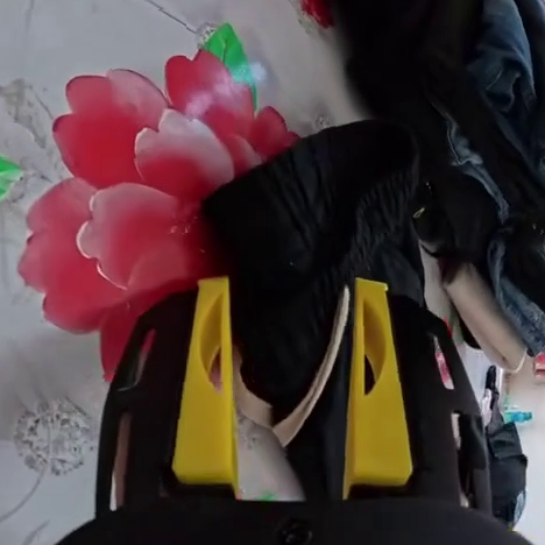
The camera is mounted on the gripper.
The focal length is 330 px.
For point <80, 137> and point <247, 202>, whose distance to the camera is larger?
point <247, 202>
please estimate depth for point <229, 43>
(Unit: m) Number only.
0.210
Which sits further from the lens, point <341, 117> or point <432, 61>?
point <341, 117>
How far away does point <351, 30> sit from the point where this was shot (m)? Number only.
0.339
